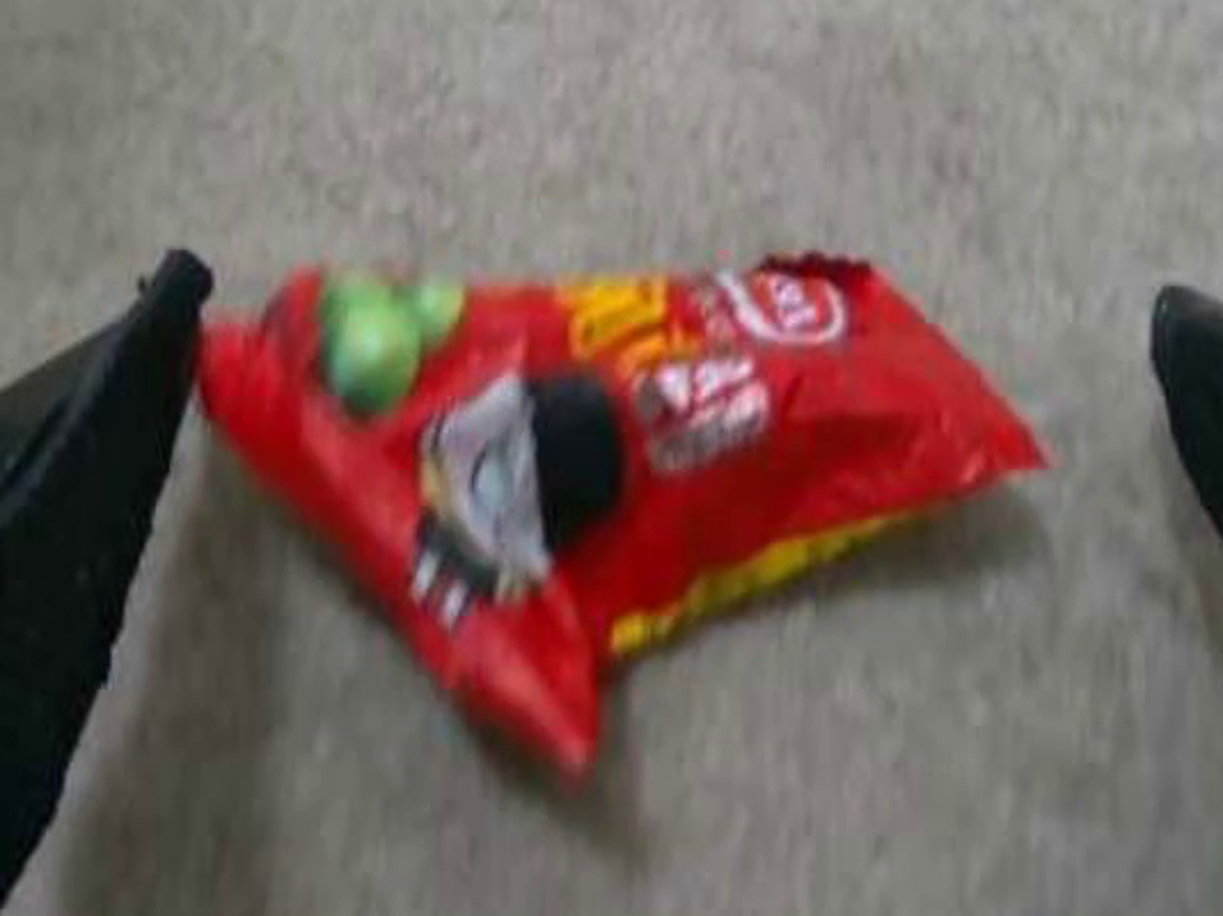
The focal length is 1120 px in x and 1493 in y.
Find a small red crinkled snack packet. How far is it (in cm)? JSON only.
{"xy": [640, 454], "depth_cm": 10.6}
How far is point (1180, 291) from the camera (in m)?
0.123
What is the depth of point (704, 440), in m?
0.107
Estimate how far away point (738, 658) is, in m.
0.112
